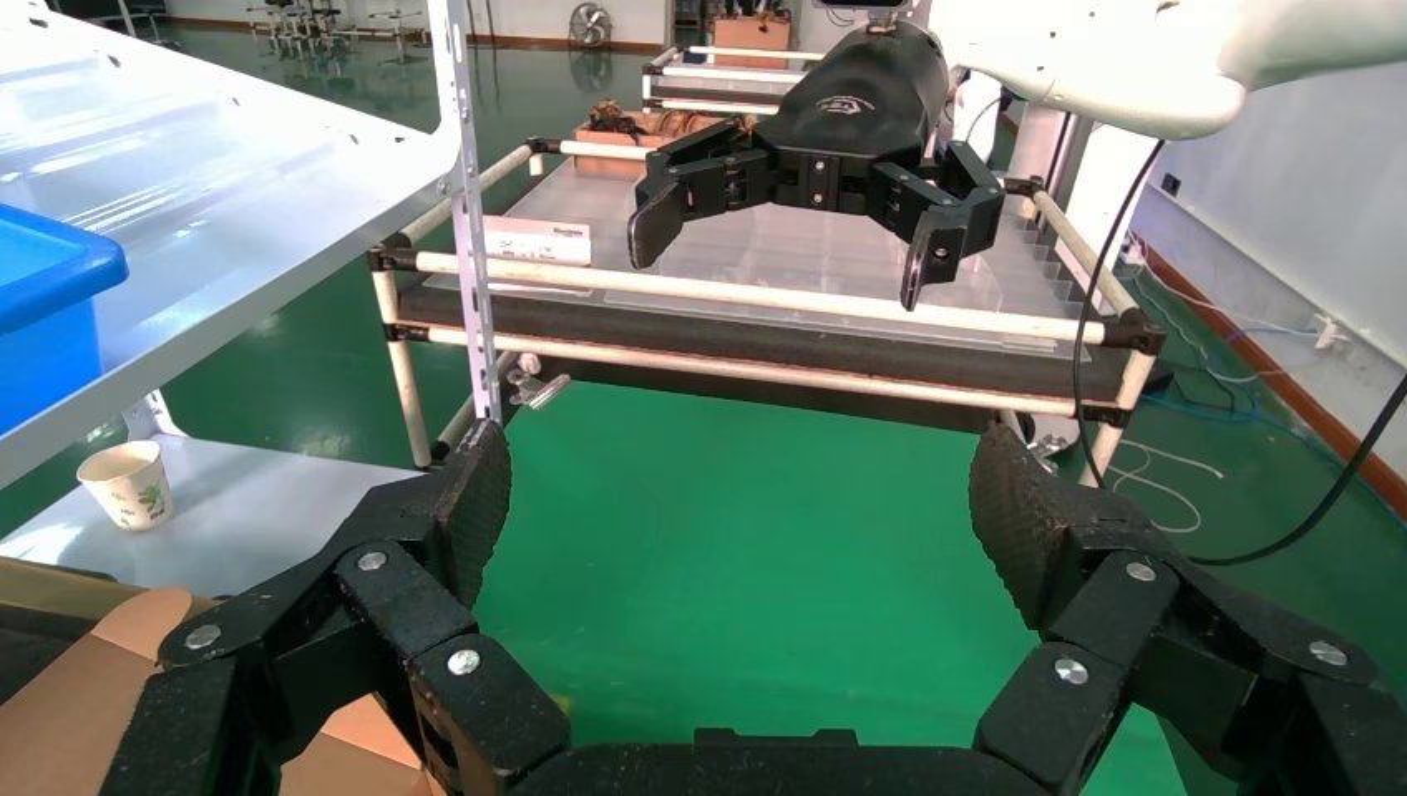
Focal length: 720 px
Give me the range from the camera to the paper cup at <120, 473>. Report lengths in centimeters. 76.2cm
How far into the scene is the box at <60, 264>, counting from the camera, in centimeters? 29.5cm
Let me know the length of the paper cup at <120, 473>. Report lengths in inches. 3.7in
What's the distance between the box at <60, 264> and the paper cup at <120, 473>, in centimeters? 60.3cm
